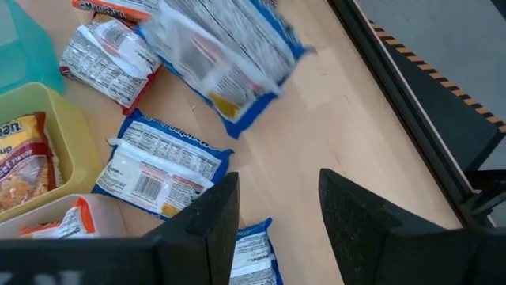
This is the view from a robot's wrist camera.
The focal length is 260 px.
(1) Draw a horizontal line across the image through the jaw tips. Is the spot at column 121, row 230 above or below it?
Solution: Below
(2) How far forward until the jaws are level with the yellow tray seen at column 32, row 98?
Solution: 21.0 centimetres
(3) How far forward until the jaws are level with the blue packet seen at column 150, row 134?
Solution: 19.9 centimetres
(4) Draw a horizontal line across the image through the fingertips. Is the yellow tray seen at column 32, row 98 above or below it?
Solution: Above
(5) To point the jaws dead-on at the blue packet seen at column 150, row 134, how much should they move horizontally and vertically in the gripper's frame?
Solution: Left: 13.5 centimetres; down: 4.7 centimetres
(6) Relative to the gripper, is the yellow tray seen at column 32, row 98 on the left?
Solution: Yep
